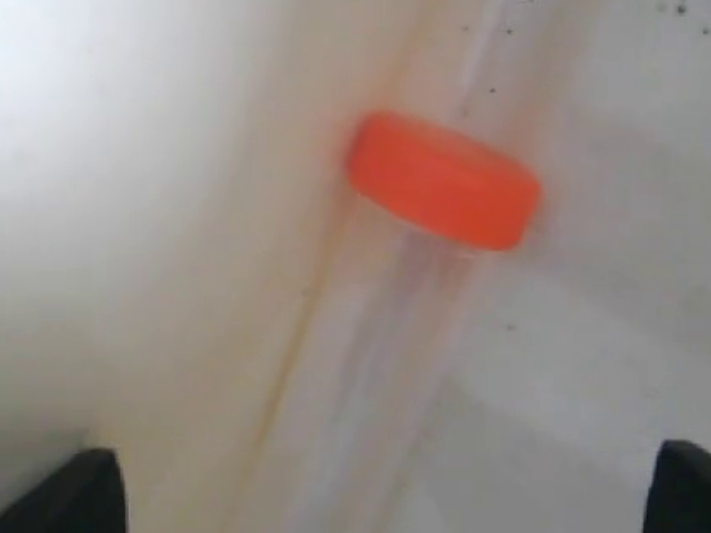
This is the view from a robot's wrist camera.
The point at x=595, y=489 has a depth from the camera of 162 mm.
The range from the camera to the point at x=508, y=29 is 157 mm.
Seen from the camera, of the point at x=356, y=388 and the point at x=329, y=4 the further one is the point at x=356, y=388.
The camera sees the point at x=559, y=53 at a depth of 154 mm.
A straight line from the point at x=595, y=489 to the point at x=12, y=410 would be 110 mm long.
